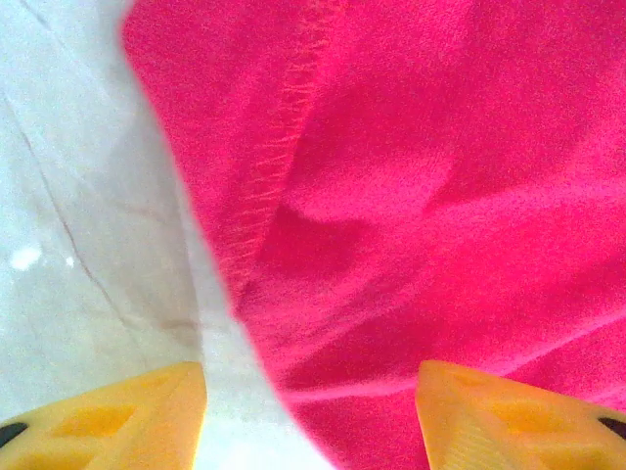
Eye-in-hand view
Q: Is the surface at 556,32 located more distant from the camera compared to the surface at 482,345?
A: no
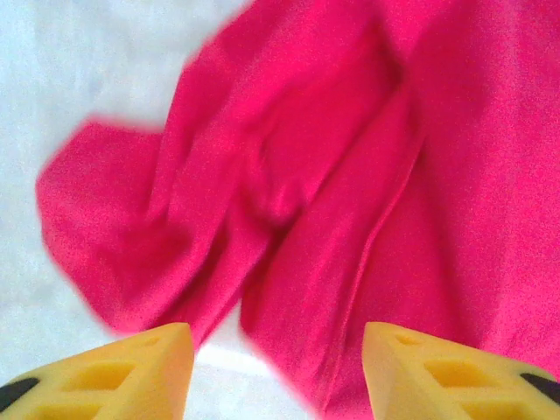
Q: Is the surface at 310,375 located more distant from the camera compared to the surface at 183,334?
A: yes
